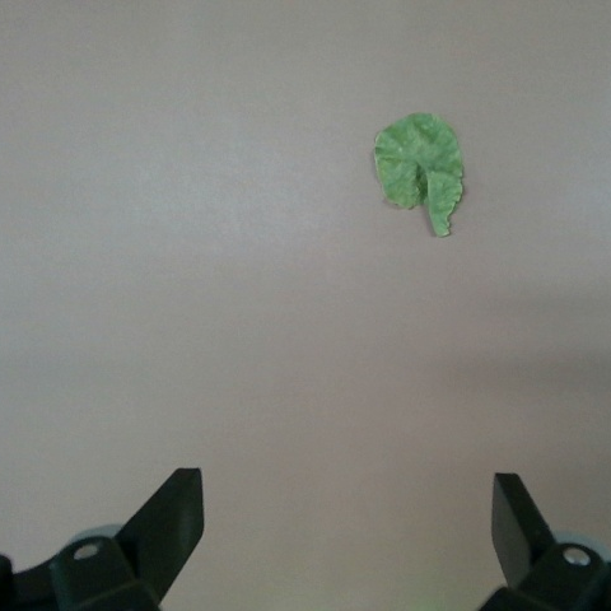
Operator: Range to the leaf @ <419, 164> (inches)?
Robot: 23.6
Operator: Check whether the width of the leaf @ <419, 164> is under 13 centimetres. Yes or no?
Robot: Yes.
